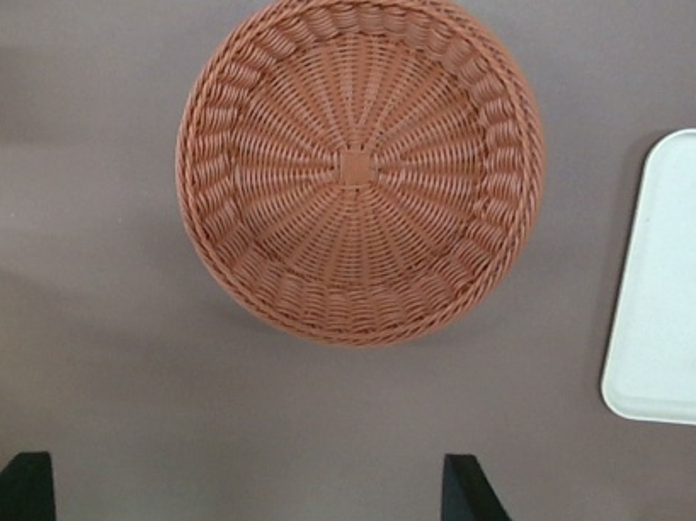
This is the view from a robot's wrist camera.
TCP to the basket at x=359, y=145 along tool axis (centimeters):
42
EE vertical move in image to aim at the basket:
up
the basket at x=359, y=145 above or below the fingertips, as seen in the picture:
above
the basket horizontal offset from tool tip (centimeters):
right 6
